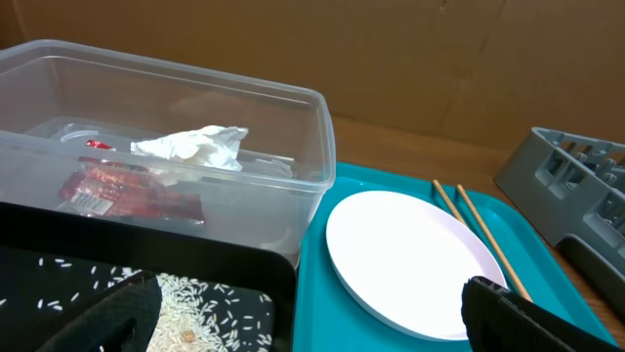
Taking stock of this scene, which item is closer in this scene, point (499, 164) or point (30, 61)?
point (30, 61)

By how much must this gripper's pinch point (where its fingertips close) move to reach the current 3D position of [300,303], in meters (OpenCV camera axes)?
(-0.010, 0.071, 0.167)

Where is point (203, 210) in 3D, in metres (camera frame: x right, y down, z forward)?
(-0.088, 0.027, 0.255)

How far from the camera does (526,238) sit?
0.408 metres

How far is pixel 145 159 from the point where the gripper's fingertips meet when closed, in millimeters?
178

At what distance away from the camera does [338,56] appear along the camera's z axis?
0.559m

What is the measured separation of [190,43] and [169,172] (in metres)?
0.413

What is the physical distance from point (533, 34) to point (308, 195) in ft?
1.799

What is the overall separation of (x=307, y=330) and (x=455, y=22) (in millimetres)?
528

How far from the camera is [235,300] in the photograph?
25.7cm

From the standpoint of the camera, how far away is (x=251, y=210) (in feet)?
0.845

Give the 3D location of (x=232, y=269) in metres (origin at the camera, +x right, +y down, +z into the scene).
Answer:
(-0.066, 0.075, 0.259)

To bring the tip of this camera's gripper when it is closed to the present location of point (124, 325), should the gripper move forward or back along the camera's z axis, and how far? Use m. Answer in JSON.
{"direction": "back", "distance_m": 0.017}

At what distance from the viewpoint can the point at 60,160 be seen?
8.88 inches

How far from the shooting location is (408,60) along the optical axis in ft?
1.844

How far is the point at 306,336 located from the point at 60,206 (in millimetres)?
225

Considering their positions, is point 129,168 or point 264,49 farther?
point 264,49

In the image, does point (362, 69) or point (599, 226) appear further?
point (362, 69)

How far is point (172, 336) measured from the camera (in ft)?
0.730

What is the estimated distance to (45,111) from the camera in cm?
36.0

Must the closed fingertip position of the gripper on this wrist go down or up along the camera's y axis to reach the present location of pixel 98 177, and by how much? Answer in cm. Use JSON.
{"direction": "up", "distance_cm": 3.3}

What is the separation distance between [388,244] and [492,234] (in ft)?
0.550

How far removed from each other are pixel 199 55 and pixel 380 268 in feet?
1.558

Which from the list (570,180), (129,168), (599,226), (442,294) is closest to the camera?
(129,168)

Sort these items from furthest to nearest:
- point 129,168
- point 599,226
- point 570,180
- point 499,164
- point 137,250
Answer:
1. point 499,164
2. point 570,180
3. point 599,226
4. point 137,250
5. point 129,168

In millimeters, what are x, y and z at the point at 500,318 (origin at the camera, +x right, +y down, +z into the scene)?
(46, 35, 78)

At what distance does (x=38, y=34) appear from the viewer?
54.7cm
